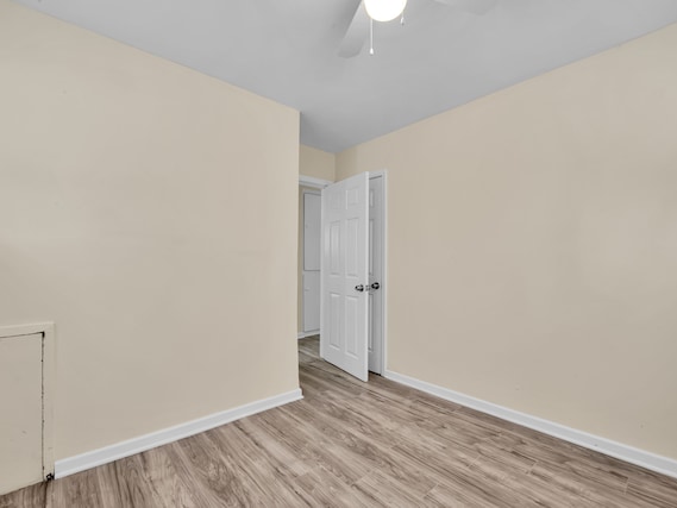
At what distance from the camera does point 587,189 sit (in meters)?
2.19

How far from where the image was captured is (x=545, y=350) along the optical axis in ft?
7.65

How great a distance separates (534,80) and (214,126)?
2387mm

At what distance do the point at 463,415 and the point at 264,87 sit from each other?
3035 mm

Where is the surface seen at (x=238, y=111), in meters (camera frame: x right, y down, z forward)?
(-0.79, -1.13, 2.44)

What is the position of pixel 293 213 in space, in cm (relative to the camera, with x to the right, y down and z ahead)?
(-41, -36, 280)

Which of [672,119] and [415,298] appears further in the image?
[415,298]

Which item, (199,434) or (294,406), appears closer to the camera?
(199,434)

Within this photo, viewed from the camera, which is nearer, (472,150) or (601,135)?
(601,135)

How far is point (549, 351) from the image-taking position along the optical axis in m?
2.32

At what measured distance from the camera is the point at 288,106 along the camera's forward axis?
274 centimetres

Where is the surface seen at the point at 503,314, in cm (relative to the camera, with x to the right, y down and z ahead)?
(129, 47, 254)

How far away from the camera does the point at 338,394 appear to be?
9.52 ft

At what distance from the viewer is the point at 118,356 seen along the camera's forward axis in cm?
188

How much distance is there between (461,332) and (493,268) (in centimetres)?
62

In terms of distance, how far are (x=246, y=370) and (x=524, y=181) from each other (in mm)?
2598

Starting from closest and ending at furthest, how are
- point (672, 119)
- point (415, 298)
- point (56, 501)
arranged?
point (56, 501) < point (672, 119) < point (415, 298)

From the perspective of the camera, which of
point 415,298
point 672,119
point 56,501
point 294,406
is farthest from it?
point 415,298

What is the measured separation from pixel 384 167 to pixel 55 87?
270 cm

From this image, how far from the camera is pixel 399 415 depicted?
252 cm

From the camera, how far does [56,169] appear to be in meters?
1.71

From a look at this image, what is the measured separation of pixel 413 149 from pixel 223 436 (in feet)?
9.67

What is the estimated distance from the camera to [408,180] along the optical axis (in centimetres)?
320
